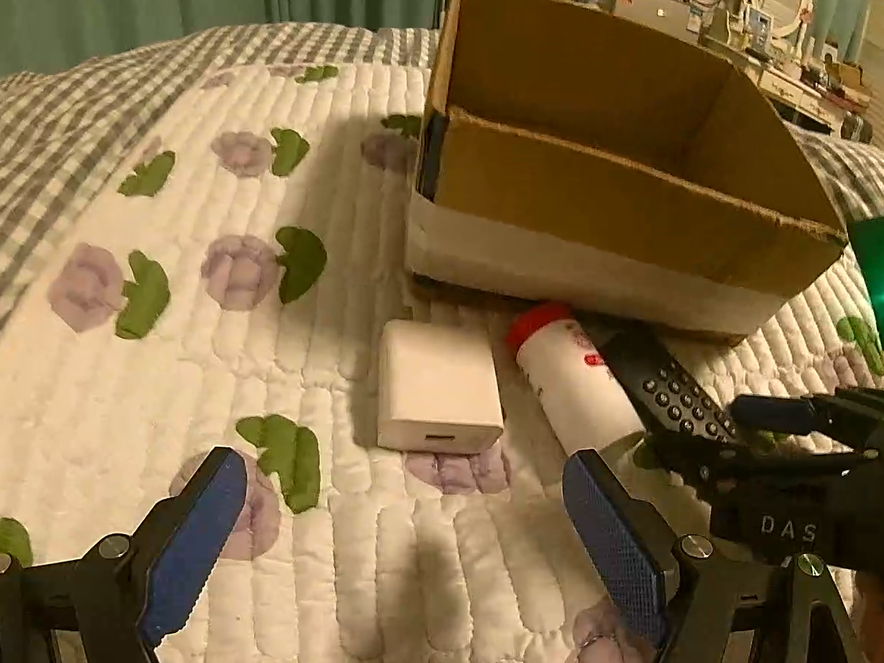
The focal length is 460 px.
Query: The black remote lands on which side, right or left, if the image is flipped side-to-side?
Result: left
Query: Would taping a card over the left half of the image leave the black remote mostly uncovered?
Result: yes
